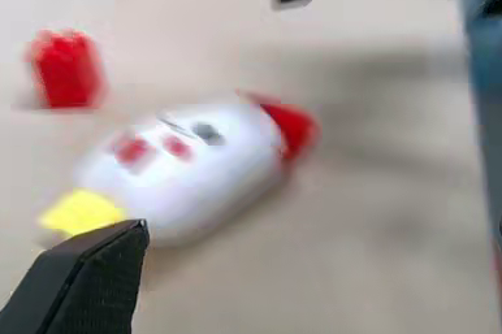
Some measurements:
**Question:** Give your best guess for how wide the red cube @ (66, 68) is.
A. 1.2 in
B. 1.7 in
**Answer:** B

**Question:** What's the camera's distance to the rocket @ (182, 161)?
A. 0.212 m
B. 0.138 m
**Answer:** A

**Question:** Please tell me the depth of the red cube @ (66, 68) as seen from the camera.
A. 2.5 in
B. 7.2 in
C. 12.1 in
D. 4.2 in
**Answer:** C

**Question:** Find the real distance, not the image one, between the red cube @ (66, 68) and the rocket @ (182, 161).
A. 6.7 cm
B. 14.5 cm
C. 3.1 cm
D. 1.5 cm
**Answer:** B

